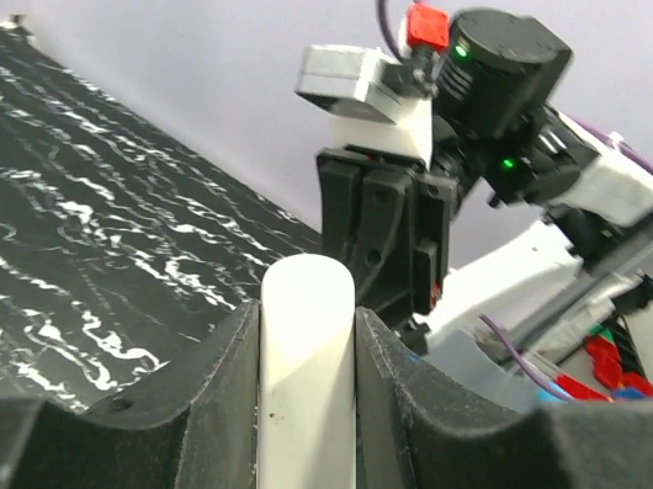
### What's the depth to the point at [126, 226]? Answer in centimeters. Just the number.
63.0

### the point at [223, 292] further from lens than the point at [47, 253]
Yes

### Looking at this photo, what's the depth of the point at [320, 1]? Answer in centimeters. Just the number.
69.4

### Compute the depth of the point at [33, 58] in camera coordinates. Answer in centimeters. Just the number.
78.0

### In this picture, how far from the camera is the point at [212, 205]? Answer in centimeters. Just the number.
75.2

